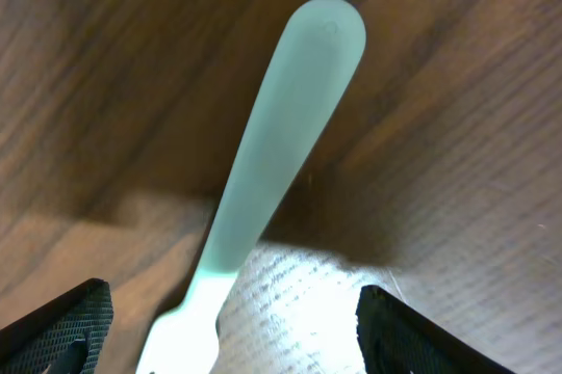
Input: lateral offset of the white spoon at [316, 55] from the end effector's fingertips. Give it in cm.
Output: right 2.4 centimeters
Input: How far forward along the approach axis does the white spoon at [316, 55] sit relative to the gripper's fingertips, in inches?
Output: 1.2 inches
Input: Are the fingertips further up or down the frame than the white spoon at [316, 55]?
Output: down
